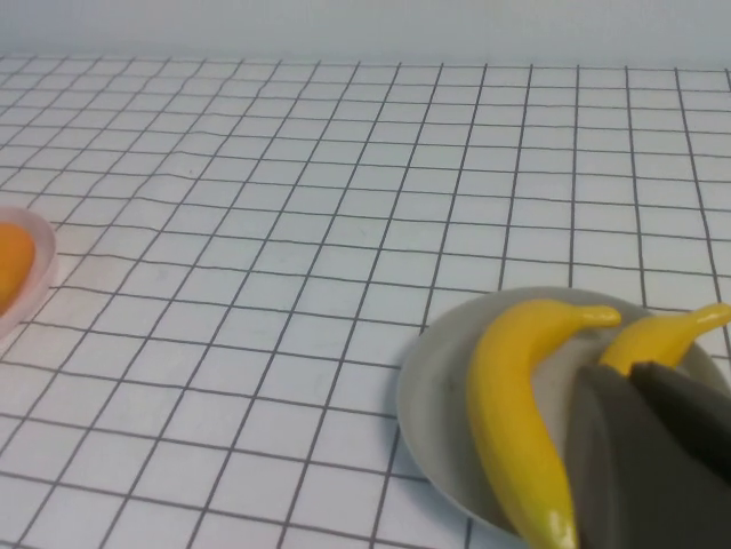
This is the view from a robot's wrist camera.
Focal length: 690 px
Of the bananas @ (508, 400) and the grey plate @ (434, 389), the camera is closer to the bananas.
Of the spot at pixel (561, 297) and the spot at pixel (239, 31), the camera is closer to the spot at pixel (561, 297).
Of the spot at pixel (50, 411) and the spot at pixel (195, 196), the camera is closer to the spot at pixel (50, 411).
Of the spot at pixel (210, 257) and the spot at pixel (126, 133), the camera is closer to the spot at pixel (210, 257).
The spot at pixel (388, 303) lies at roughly 0.50 m from the camera.
